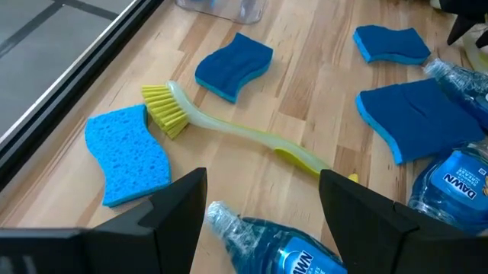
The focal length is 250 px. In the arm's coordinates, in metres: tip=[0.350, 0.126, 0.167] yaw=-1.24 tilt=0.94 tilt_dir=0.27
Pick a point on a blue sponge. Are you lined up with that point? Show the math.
Blue sponge: at (130, 154)
Going straight down, the gripper lands at: (247, 242)
Error right in the picture ~ -0.124 m
Error up in the picture ~ 0.088 m
Picture right, in the arm's axes = (cos(yaw), sin(yaw)) = (cos(-1.24), sin(-1.24)) = (0.325, -0.946)
Picture up, in the arm's axes = (-sin(yaw), cos(yaw)) = (0.946, 0.325)
Move = error right * picture right + error up * picture up = -0.124 * (0.325, -0.946) + 0.088 * (0.946, 0.325) = (0.043, 0.146) m
New position = tip + move = (0.350, 0.126) + (0.043, 0.146) = (0.393, 0.272) m
Distance to move = sqrt(0.043**2 + 0.146**2) = 0.152 m
Lined up (within 0.02 m)? 0.152 >= 0.02, so no
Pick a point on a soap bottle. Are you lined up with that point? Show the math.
Soap bottle: at (270, 248)
Going straight down, the gripper lands at: (247, 242)
Error right in the picture ~ 0.019 m
Error up in the picture ~ -0.006 m
Picture right, in the arm's axes = (cos(yaw), sin(yaw)) = (cos(-1.24), sin(-1.24)) = (0.325, -0.946)
Picture up, in the arm's axes = (-sin(yaw), cos(yaw)) = (0.946, 0.325)
Move = error right * picture right + error up * picture up = 0.019 * (0.325, -0.946) + (-0.006) * (0.946, 0.325) = (0.000, -0.020) m
New position = tip + move = (0.350, 0.126) + (0.000, -0.020) = (0.350, 0.106) m
Distance to move = sqrt(0.000**2 + (-0.020)**2) = 0.02000 m
Lined up (within 0.02 m)? 0.02000 >= 0.02, so no
